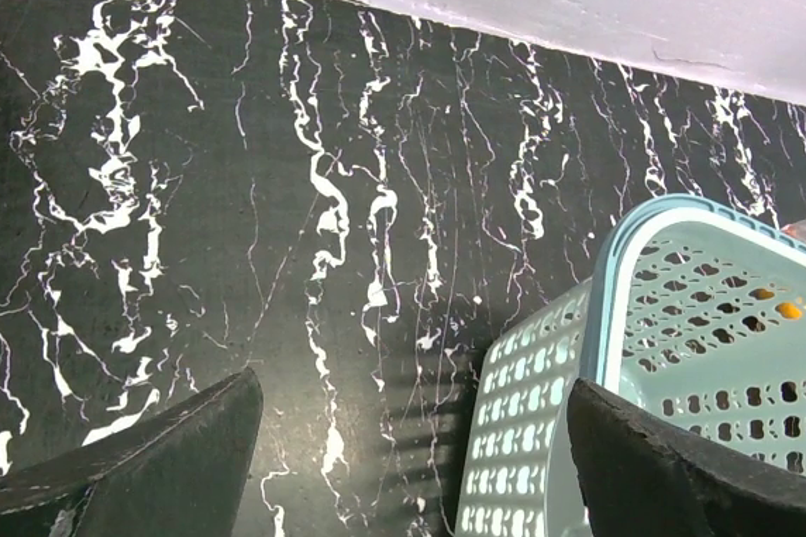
Compute the depth of the basket seen at column 713, row 320 in camera coordinates.
[A] 1.664 m
[B] 0.357 m
[C] 0.771 m
B
Where's the basket seen at column 713, row 320 relative to the claw, left or right?
[A] right
[B] left
A
